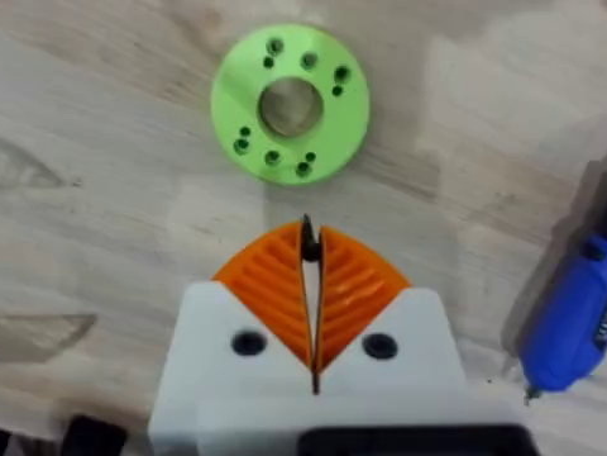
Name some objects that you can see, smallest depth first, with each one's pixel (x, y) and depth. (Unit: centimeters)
black plastic part: [245, 343]; 11.2 cm
green round disc: [266, 56]; 24.2 cm
black plastic part: [592, 252]; 28.8 cm

